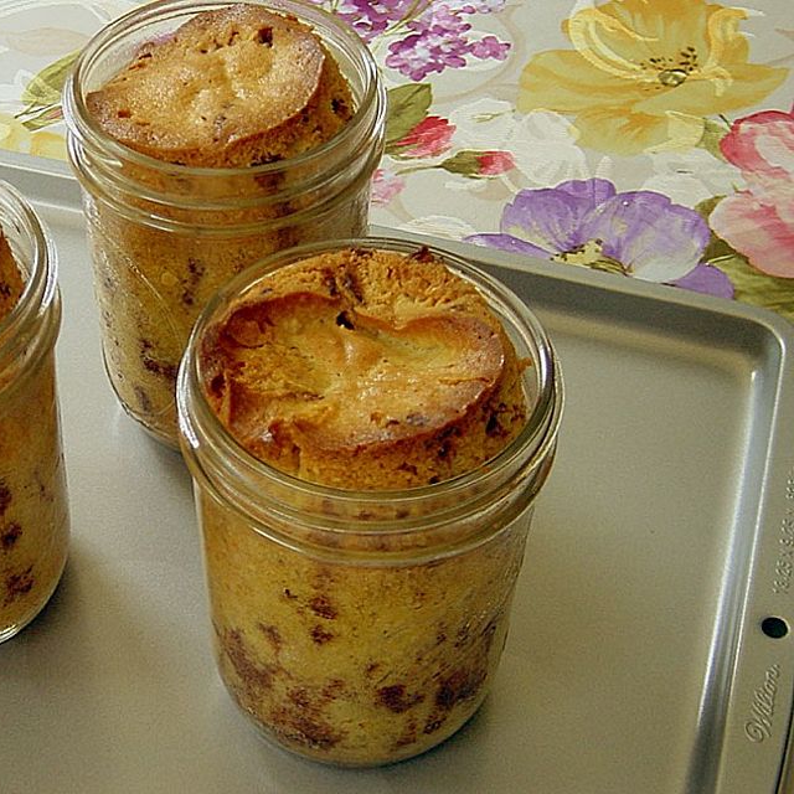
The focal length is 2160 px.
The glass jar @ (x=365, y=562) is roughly 75 mm across.
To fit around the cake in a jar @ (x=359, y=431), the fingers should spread 77 mm.
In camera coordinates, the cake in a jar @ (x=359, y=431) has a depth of 492 mm.
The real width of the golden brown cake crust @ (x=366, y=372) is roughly 76 mm.
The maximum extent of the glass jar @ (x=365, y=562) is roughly 125 mm.
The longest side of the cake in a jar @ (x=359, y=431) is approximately 123 mm.
